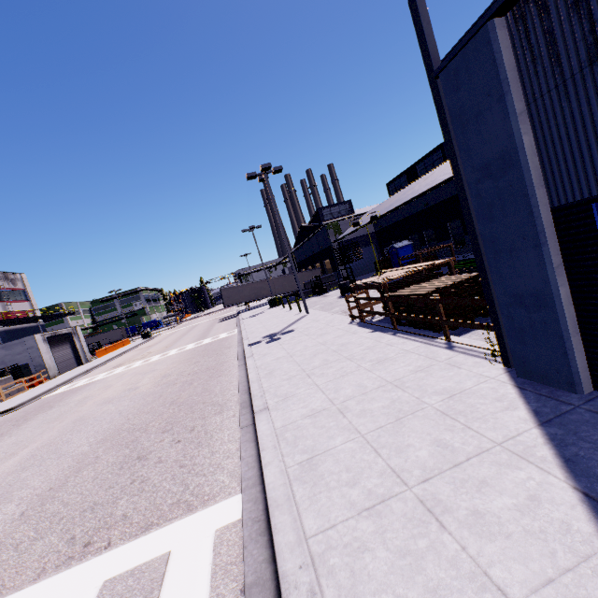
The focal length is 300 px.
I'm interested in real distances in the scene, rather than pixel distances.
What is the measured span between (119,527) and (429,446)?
4.88 m

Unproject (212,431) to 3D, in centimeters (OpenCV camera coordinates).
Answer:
(-206, 315, 713)

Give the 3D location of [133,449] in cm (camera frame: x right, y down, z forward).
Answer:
(-415, 378, 748)

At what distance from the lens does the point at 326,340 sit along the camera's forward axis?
448 inches

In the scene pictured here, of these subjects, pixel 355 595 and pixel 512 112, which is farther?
pixel 512 112

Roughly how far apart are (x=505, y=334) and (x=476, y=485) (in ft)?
8.81

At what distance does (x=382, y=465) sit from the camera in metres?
3.86

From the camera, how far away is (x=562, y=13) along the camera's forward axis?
317 cm

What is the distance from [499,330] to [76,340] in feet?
148

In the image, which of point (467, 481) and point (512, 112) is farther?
point (512, 112)

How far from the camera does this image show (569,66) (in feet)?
10.6

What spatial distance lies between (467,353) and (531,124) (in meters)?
4.33

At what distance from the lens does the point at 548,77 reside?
3.45 meters

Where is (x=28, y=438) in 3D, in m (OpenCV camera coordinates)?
(-10.50, 5.42, 11.61)

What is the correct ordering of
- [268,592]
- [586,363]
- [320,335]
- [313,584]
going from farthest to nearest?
[320,335], [586,363], [268,592], [313,584]

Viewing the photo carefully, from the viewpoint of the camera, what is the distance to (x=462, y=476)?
332 cm

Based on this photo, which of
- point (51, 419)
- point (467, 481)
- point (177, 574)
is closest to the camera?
point (467, 481)

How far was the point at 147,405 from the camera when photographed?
11164mm

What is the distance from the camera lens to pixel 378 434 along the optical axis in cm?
454

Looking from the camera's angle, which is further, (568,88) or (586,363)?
(586,363)

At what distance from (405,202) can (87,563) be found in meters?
22.7

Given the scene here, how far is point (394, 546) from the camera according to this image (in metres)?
2.78

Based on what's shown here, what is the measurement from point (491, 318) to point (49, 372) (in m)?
39.1
